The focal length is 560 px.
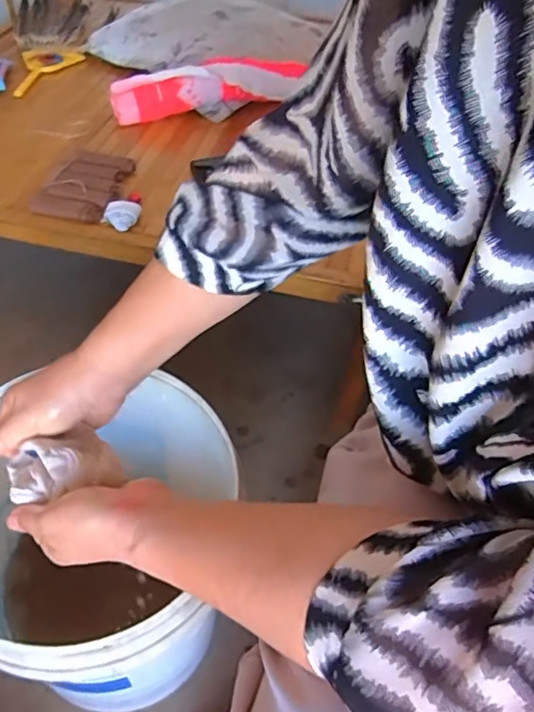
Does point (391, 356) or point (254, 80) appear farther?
point (254, 80)

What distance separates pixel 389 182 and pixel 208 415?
34.6cm

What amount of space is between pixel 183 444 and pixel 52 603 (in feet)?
0.805

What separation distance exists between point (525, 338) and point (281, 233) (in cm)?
17.3

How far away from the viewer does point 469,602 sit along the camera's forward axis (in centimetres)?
22.6

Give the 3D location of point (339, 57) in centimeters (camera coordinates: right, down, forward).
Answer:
(3.6, -15.2, 29.3)

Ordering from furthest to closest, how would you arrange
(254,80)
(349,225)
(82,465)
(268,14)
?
(268,14) > (254,80) > (82,465) > (349,225)

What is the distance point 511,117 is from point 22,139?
0.943 m

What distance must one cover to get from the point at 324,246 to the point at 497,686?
9.86 inches

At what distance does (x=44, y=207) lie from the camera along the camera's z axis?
764 mm

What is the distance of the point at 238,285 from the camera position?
401 millimetres

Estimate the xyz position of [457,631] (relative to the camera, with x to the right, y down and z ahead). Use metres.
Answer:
(0.072, 0.106, 0.220)

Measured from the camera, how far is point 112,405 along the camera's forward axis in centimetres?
43.3

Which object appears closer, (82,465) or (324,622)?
(324,622)

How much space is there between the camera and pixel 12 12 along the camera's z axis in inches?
51.43

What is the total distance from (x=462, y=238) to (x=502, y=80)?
60 mm

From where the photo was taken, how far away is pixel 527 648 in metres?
0.200

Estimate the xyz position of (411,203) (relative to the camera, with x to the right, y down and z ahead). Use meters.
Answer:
(0.061, -0.065, 0.246)

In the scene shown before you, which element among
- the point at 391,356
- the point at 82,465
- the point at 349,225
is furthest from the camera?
the point at 82,465

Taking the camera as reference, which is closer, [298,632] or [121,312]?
[298,632]

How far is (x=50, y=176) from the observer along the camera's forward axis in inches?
33.82

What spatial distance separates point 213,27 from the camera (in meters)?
1.095

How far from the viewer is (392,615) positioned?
0.226 meters
